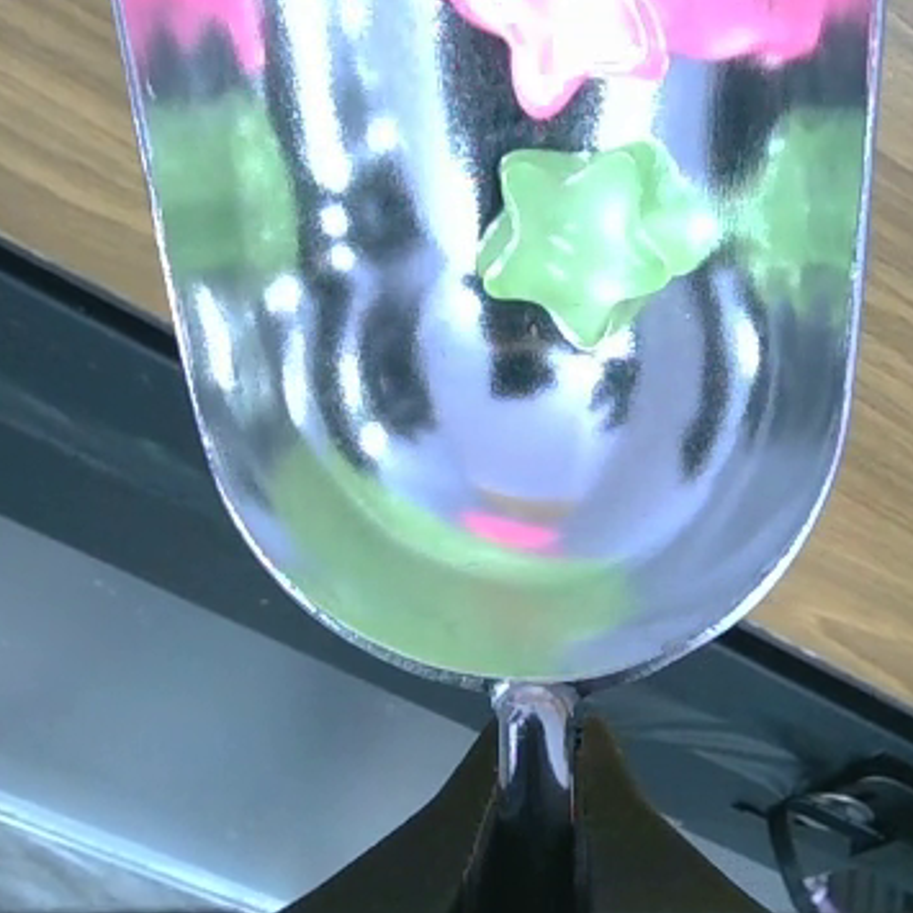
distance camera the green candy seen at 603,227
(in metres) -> About 0.090 m
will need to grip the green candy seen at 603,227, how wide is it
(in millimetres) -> About 20 mm
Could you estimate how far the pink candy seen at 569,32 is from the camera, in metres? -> About 0.085 m
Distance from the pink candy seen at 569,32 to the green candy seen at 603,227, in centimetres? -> About 1.6 cm
